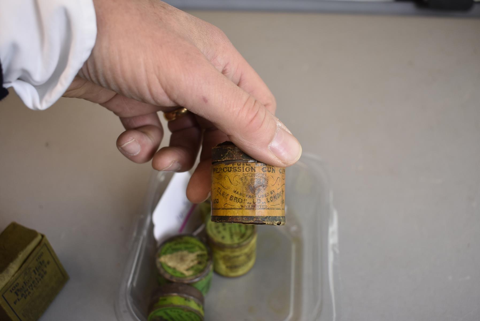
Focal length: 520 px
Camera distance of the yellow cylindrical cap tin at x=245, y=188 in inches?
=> Around 9.8 inches.
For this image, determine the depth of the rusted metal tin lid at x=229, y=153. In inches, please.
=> Around 9.9 inches.
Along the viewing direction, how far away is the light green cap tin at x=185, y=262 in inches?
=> Around 12.0 inches.
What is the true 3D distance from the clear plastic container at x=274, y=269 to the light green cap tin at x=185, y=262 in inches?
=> Around 2.3 inches.
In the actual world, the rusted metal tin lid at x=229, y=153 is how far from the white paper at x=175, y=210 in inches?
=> Around 3.7 inches.
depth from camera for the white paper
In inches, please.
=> Around 12.9 inches.
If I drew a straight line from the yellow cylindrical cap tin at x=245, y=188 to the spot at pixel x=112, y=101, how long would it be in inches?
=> Around 4.2 inches.
